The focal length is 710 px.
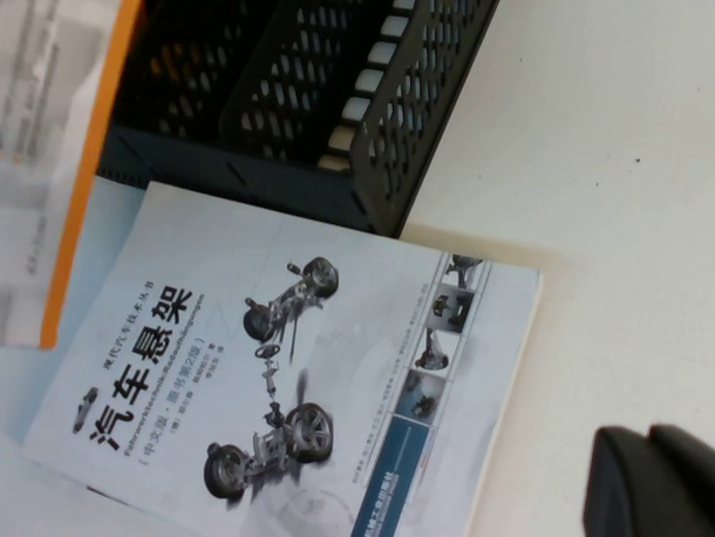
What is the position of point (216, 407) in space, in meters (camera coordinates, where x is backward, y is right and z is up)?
(-0.421, -0.084, -0.083)

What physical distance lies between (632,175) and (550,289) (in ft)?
0.288

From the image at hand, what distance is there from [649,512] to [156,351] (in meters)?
0.400

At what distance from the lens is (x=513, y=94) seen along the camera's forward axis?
48.1 centimetres

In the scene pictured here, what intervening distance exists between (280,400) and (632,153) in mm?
260

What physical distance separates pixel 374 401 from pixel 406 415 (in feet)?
0.064

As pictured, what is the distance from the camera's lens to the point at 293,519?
0.378 m

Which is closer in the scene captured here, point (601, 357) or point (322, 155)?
point (601, 357)

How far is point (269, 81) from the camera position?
462mm

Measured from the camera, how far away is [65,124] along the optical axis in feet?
0.761

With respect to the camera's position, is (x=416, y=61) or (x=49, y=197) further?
(x=416, y=61)

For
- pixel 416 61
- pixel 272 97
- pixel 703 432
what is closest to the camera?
pixel 703 432

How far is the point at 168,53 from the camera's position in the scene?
499mm

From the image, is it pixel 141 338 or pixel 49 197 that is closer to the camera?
pixel 49 197

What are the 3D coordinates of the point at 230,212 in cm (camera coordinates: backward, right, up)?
(-47.3, -8.4, 3.7)

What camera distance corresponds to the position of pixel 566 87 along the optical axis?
0.472 metres

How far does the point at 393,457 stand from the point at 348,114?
0.859 ft

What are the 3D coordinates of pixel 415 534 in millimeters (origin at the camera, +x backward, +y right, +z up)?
(-353, 29, -133)

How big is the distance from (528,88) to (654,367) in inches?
7.99

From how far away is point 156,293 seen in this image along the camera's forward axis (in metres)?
0.471

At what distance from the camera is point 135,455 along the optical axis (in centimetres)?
42.9

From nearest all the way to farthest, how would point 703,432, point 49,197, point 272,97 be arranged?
point 49,197 < point 703,432 < point 272,97

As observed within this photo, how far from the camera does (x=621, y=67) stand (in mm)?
468
